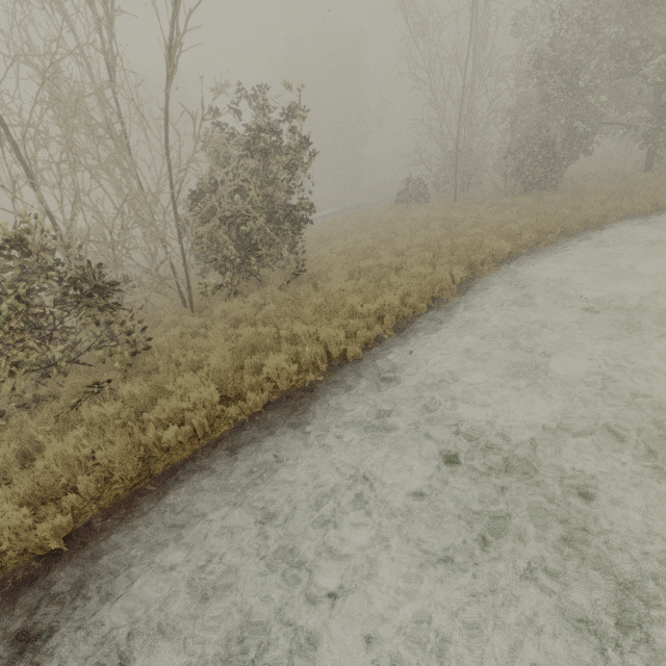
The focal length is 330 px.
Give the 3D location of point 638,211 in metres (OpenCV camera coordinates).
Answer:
(11.37, -4.51, 12.40)

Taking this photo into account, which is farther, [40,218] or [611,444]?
[40,218]

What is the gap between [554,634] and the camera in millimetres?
2793

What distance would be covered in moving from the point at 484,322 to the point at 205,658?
22.8 feet

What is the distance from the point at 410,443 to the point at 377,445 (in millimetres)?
463

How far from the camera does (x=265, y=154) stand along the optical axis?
898 centimetres

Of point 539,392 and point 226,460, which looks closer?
point 226,460

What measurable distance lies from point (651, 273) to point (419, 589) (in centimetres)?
971

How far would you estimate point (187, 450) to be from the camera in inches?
195

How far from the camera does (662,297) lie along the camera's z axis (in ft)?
24.1

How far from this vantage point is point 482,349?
6.40 metres

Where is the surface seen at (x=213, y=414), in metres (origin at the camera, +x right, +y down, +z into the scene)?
(-1.94, 1.33, 5.43)

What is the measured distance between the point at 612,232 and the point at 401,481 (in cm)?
1228

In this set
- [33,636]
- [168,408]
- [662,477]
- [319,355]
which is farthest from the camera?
[319,355]

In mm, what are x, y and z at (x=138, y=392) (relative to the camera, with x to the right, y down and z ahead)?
(-3378, 1042, 5797)

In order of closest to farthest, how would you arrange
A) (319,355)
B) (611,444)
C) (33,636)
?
1. (33,636)
2. (611,444)
3. (319,355)

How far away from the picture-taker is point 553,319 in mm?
7031

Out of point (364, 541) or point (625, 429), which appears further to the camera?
point (625, 429)

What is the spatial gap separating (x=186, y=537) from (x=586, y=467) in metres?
4.82

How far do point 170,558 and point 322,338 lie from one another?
399 cm

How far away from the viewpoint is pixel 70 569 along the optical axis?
3.64 metres

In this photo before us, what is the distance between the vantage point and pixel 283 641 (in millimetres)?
2936

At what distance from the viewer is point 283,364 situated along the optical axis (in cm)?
570
